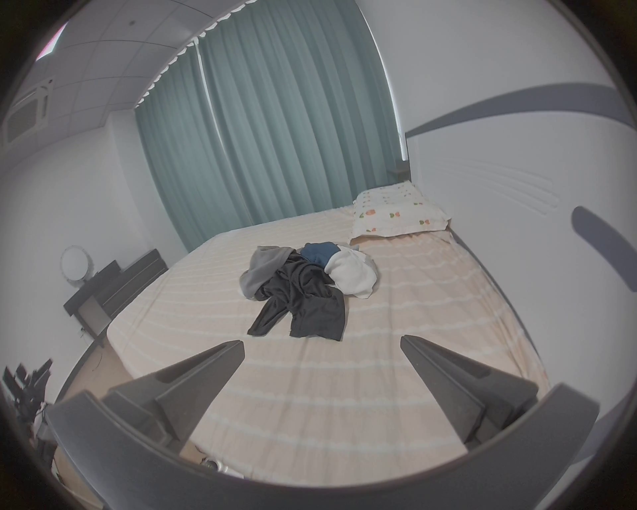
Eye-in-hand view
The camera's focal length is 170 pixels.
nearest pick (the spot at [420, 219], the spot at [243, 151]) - the spot at [420, 219]
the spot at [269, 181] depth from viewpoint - 5 feet
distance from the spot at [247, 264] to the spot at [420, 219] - 3 feet
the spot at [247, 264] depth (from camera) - 3 feet
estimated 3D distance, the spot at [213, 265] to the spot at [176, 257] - 7 feet
